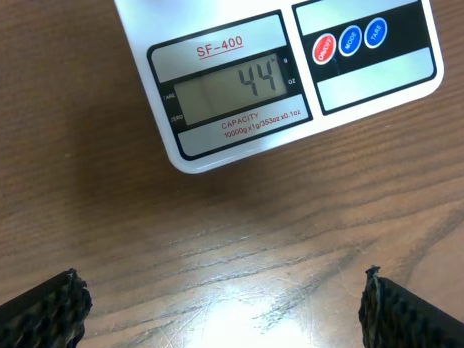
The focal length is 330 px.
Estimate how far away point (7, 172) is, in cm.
15.7
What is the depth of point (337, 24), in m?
0.16
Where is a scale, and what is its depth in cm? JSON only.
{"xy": [263, 71], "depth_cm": 15.4}
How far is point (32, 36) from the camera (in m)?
0.16
